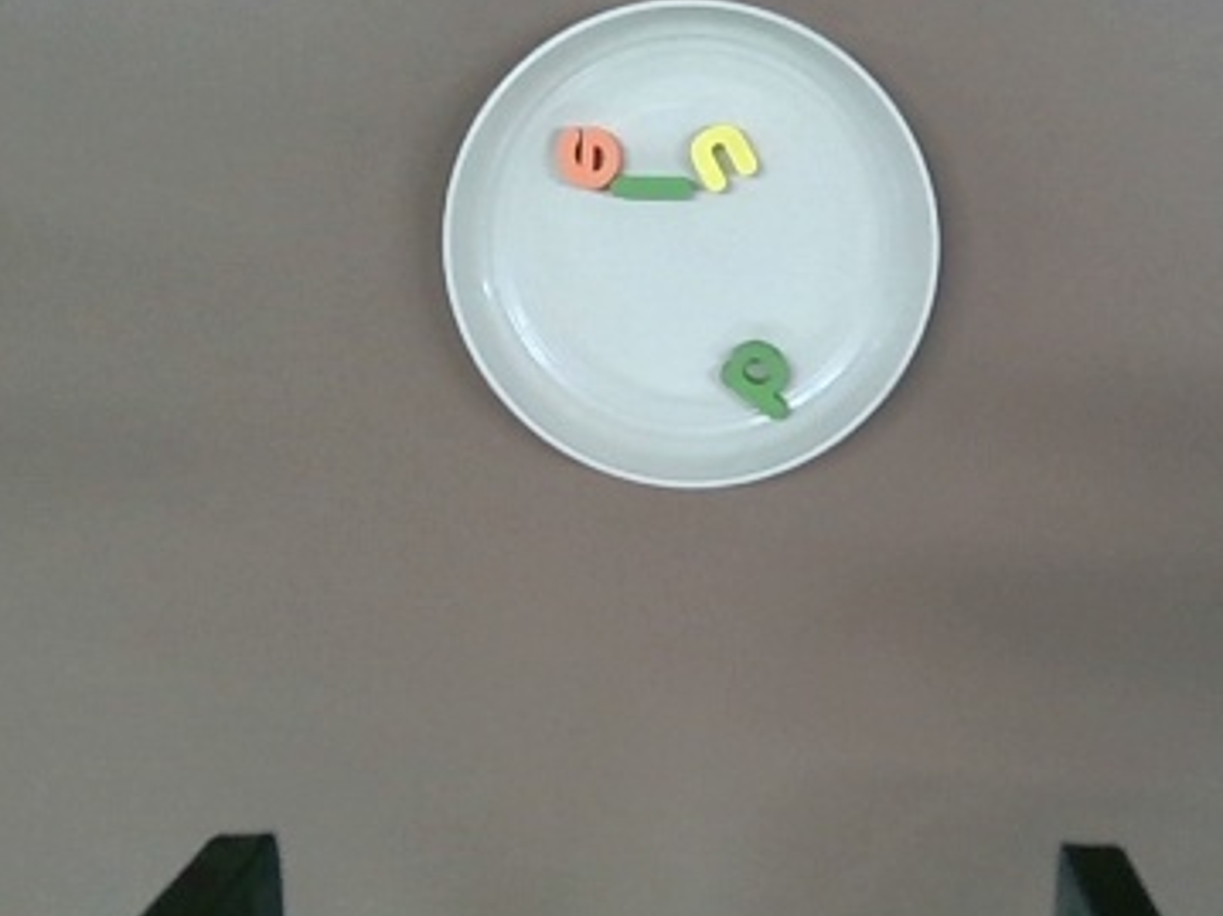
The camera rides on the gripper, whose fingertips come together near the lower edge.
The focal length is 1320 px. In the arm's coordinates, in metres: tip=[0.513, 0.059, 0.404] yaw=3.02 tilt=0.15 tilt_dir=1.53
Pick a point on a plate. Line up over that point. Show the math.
Plate: pixel (696, 338)
Going straight down, the gripper lands at: (721, 286)
Gap right in the image ≈ -0.011 m
Gap up in the image ≈ -0.023 m
Image right, in the arm's axes = (cos(yaw), sin(yaw)) = (cos(3.02), sin(3.02)) = (-0.993, 0.121)
Image up, in the arm's axes = (-sin(yaw), cos(yaw)) = (-0.121, -0.993)
Move = gap right * image right + gap up * image up = -0.011 * (-0.993, 0.121) + (-0.023) * (-0.121, -0.993) = (0.014, 0.022) m
Target = tip + move = (0.513, 0.059) + (0.014, 0.022) = (0.527, 0.081) m
Distance to move = sqrt(0.014^2 + 0.022^2) = 0.026 m
Lined up already (within 0.02 m)? 0.026 >= 0.02, so no
